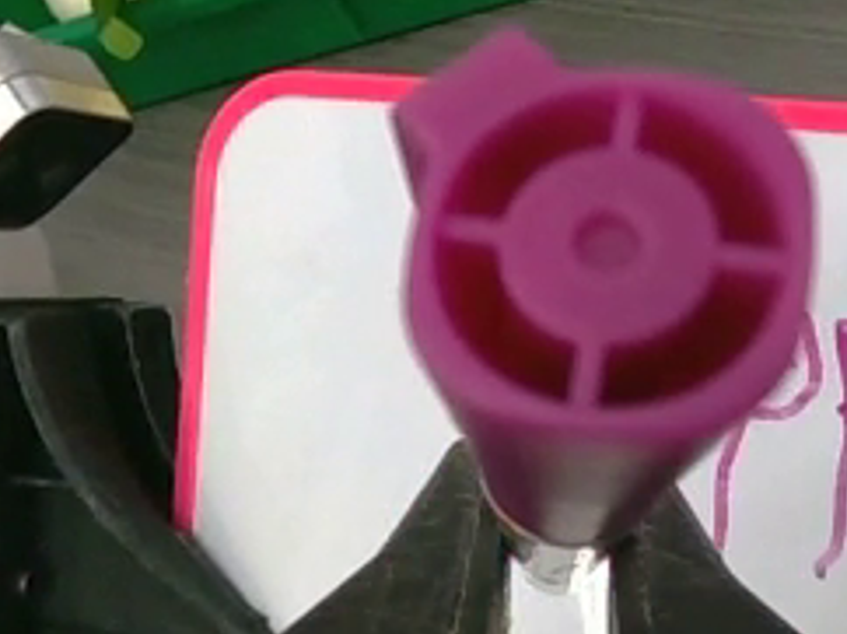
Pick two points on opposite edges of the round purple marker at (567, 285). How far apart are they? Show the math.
Physical size ≈ 1.5 cm
Opposite edges: (406, 295), (811, 272)
Apparent size = √((811 - 406)² + (295 - 272)²) = 406 px
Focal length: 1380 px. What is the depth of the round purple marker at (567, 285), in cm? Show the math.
Depth = focal length · physical size / apparent size = 1380 · 1.5 / 406 = 5.1 cm
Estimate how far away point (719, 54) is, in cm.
50.8
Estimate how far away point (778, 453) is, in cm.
25.6
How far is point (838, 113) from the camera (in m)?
0.249
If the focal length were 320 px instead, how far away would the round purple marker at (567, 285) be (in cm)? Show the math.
Depth = focal length · physical size / apparent size = 320 · 1.5 / 406 = 1.2 cm
